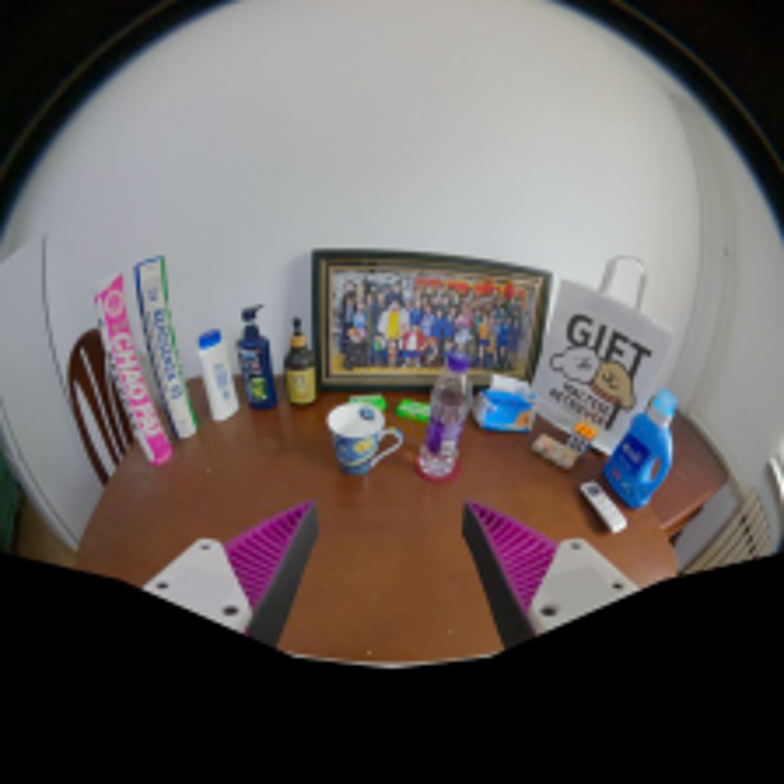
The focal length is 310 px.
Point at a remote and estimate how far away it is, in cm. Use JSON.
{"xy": [610, 516], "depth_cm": 42.0}
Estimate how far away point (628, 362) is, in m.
0.51
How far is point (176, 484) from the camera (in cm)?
44.8
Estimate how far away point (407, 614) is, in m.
0.32
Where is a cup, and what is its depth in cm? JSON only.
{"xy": [358, 442], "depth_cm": 46.9}
